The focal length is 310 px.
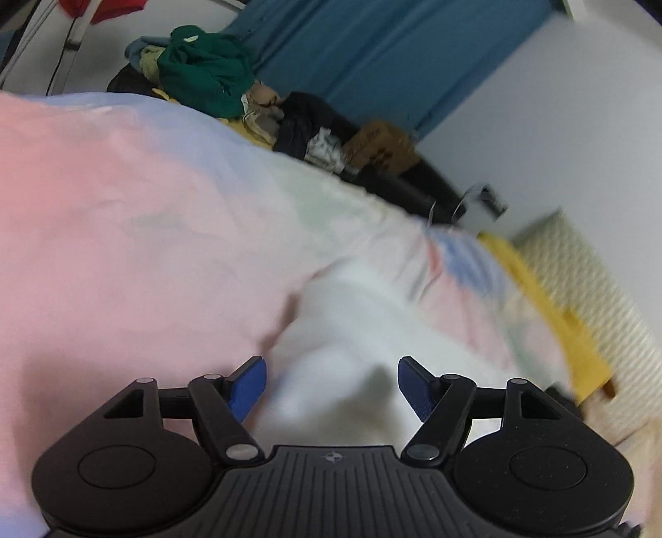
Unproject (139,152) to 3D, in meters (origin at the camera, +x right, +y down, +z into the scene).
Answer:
(-0.191, -0.134, 0.243)

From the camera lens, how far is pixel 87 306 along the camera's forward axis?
0.154 m

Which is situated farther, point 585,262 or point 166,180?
point 585,262

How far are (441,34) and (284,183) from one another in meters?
1.743

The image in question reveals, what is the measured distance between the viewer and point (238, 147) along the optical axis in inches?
14.61

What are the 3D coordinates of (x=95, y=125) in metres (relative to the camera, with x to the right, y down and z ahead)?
(-0.241, -0.166, 0.214)

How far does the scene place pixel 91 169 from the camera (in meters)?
0.199

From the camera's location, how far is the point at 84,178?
0.626 feet

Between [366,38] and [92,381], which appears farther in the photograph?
[366,38]

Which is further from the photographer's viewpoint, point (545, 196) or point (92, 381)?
point (545, 196)

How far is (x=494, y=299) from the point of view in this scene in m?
0.782

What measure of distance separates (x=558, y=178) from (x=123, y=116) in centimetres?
175.8

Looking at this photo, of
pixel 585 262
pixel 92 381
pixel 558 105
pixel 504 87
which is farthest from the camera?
pixel 504 87

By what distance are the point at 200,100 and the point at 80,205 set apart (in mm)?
887

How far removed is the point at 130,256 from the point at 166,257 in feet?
0.103

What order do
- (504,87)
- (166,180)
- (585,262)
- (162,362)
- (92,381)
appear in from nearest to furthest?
(92,381) → (162,362) → (166,180) → (585,262) → (504,87)

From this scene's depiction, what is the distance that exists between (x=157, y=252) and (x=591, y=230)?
163.7 centimetres

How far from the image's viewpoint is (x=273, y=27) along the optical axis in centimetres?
103.5

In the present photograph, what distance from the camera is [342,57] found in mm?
1306

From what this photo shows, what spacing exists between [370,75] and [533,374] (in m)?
1.644

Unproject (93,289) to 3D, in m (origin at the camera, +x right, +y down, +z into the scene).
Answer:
(-0.159, 0.001, 0.163)

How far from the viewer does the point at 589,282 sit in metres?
0.931

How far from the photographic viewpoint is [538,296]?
36.78 inches
